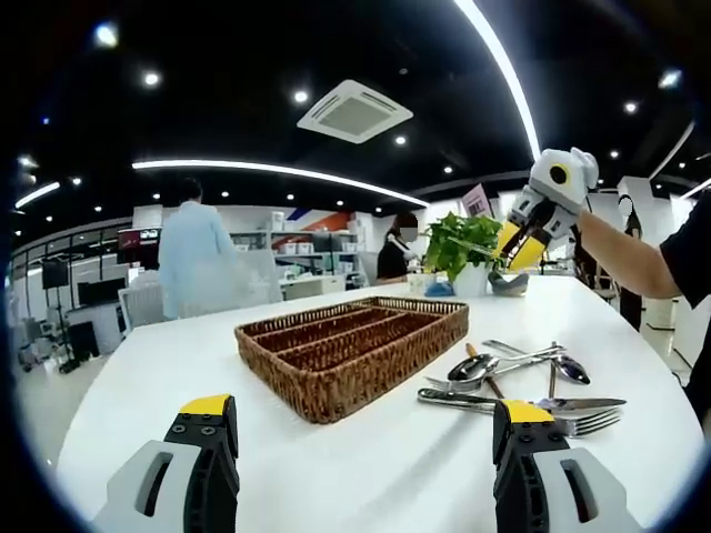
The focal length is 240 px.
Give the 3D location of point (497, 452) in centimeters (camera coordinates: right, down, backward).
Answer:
(5.5, 7.0, -7.2)

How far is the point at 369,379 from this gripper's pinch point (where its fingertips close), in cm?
9.6

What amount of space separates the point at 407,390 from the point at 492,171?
15.581 feet

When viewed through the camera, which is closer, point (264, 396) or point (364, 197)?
point (264, 396)

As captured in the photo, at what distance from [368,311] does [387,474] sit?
338mm

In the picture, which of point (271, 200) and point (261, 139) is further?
point (271, 200)

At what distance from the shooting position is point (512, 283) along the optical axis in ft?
2.383

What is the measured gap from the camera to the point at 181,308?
752 mm

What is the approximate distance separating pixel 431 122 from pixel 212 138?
9.034ft

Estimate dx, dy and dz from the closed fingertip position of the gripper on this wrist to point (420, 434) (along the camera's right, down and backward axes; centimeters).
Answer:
(4.4, 6.6, -3.6)

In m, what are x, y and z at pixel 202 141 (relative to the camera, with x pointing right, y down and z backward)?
(-2.094, -1.872, -1.946)

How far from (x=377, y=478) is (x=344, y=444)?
0.046m

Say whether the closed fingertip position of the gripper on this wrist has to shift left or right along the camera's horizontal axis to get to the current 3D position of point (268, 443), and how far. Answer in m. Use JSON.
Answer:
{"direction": "left", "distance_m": 0.080}

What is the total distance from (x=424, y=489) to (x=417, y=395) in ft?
0.401

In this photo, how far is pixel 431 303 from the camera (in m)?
0.466

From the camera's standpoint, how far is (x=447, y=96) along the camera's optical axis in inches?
68.89

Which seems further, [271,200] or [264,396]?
[271,200]

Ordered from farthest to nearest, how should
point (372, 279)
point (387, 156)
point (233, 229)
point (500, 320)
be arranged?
point (233, 229) > point (387, 156) > point (372, 279) > point (500, 320)

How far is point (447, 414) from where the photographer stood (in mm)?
182

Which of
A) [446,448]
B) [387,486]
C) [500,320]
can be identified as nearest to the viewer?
[387,486]

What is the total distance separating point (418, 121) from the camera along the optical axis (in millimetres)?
2310

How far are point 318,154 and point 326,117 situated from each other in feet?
4.171

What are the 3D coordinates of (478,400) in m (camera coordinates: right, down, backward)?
(0.102, 0.103, -0.186)

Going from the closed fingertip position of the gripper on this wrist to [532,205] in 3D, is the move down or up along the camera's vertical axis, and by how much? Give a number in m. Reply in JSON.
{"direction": "up", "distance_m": 0.154}

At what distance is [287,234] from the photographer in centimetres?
425.0

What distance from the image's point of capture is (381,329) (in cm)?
35.3

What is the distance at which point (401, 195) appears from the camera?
4843 millimetres
